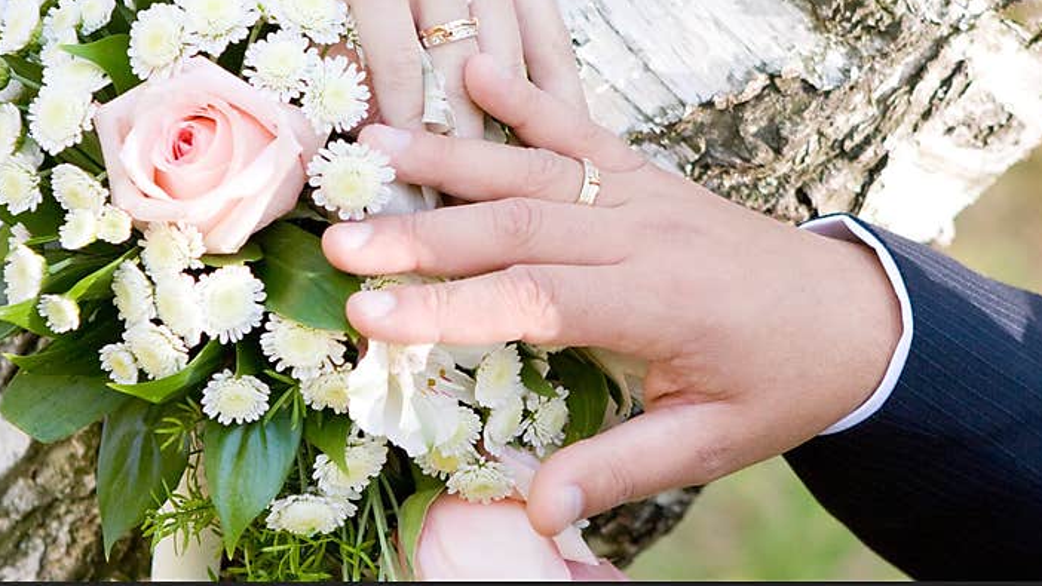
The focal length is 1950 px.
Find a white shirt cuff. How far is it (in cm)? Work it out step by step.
Position in the image: (904, 304)
Opposite edges: (852, 218), (879, 410)
Size in pixels = √((879 − 852)² + (410 − 218)²) = 194 px
True size ≈ 6.9 cm
Distance = focal length × true size / size in pixels = 1950 × 6.9 / 194 = 69.4 cm
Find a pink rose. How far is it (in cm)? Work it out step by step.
Position in the image: (205, 153)
Opposite edges: (95, 129), (303, 174)
Size in pixels = √((303 − 95)² + (174 − 129)²) = 213 px
True size ≈ 6.5 cm
Distance = focal length × true size / size in pixels = 1950 × 6.5 / 213 = 59.5 cm
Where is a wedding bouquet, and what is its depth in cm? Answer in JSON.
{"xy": [217, 257], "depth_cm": 61.1}
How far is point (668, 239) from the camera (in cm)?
64.0
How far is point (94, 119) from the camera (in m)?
0.613
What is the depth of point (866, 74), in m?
0.727
